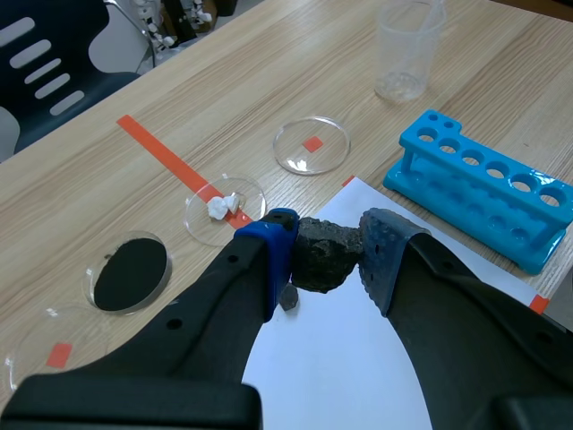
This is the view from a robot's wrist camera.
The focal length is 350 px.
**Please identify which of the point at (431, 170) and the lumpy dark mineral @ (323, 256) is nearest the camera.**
The lumpy dark mineral @ (323, 256)

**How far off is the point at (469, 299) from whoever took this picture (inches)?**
3.0 inches

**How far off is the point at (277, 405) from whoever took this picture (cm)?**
27.1 centimetres

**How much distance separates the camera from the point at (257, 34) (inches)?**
21.9 inches

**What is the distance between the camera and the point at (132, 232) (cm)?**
37.5 centimetres

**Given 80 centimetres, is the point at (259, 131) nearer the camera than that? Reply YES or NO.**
YES

